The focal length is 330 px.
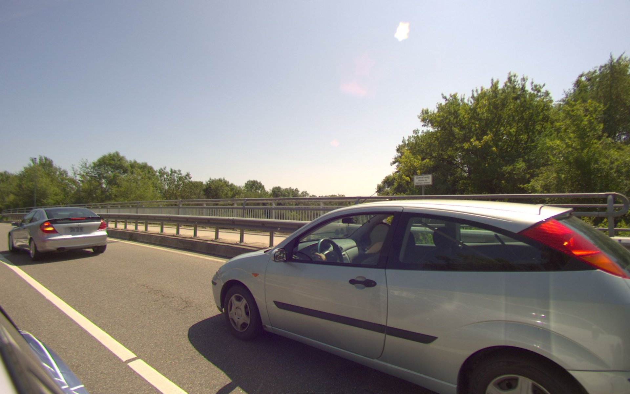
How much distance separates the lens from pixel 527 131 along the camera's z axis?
68.7 feet

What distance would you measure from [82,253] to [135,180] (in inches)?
1757

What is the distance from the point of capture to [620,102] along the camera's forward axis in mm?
17820

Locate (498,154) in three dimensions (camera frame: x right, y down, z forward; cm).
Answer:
(1230, -262, 2132)

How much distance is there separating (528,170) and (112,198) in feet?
156

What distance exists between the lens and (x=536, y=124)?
813 inches

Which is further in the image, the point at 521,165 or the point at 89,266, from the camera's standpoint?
the point at 521,165

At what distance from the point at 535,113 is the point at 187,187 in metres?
50.8

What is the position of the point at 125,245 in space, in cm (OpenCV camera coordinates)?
(-653, 169, 1159)

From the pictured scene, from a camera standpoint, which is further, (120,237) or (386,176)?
(386,176)

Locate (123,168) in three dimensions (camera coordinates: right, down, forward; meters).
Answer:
(-26.79, -3.78, 46.97)

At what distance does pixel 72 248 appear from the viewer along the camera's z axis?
312 inches

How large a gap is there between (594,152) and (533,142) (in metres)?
4.43

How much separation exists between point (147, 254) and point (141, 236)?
3.82 meters

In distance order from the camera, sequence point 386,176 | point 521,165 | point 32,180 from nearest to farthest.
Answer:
point 521,165 → point 386,176 → point 32,180

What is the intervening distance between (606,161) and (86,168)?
182ft

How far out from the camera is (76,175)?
154 feet

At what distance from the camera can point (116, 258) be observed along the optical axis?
880 centimetres

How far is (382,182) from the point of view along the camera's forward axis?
35.4 metres

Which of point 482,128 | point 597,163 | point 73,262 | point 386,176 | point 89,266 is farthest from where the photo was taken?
point 386,176

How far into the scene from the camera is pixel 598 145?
1388 centimetres

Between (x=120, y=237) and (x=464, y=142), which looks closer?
(x=120, y=237)

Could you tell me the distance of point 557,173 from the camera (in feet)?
47.6
